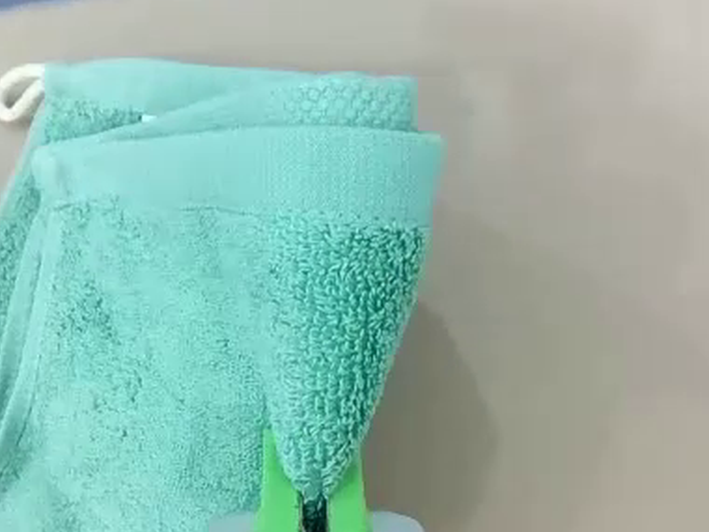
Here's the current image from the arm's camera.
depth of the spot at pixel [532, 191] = 22.2 centimetres
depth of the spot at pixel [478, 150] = 22.6 centimetres
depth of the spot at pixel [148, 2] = 24.9 centimetres
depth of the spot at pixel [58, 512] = 16.8 centimetres
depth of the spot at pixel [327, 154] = 12.4 centimetres
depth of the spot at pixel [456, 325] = 21.7 centimetres
